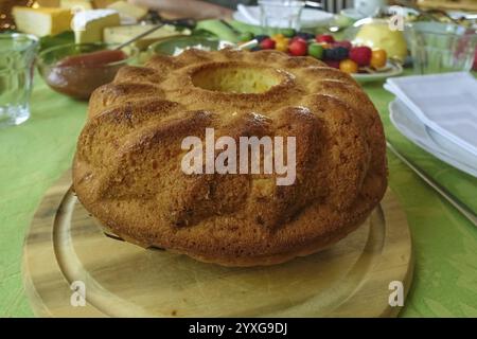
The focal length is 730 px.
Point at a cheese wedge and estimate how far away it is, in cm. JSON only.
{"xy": [137, 31], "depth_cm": 111.9}
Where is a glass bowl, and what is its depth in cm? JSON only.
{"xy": [80, 73], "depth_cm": 88.6}
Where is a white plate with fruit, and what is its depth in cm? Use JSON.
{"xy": [334, 54], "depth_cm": 98.1}
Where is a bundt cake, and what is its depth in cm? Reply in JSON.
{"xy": [230, 201], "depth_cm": 59.8}
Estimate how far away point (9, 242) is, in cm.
65.4
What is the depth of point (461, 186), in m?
0.735
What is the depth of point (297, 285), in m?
0.614
